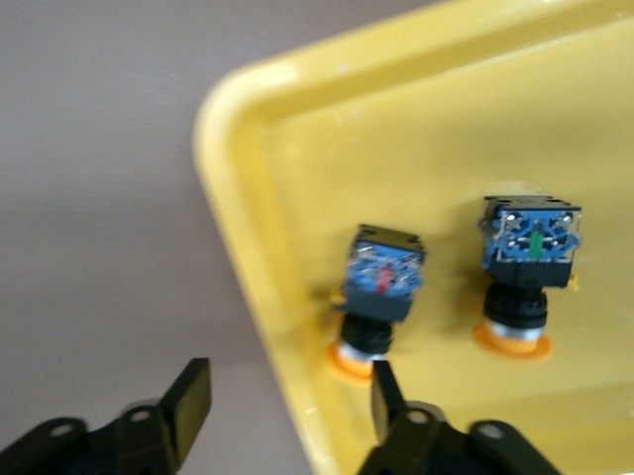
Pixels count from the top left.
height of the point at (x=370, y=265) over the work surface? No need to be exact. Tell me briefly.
Relative to the work surface, the height of the point at (x=370, y=265) is 3cm.
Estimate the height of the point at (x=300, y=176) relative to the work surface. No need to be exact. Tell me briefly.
Relative to the work surface, the height of the point at (x=300, y=176) is 0cm.
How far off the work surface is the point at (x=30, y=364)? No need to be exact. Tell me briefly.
The point at (x=30, y=364) is 0cm above the work surface.
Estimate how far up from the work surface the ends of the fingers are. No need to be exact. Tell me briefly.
The tool tip's height over the work surface is 6cm.
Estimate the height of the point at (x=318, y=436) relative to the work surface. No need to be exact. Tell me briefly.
The point at (x=318, y=436) is 3cm above the work surface.
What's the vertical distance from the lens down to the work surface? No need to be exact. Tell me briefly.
The camera is 19cm above the work surface.
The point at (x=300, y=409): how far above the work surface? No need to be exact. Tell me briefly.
Relative to the work surface, the height of the point at (x=300, y=409) is 3cm.
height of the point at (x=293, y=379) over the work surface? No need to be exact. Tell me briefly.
Relative to the work surface, the height of the point at (x=293, y=379) is 3cm.
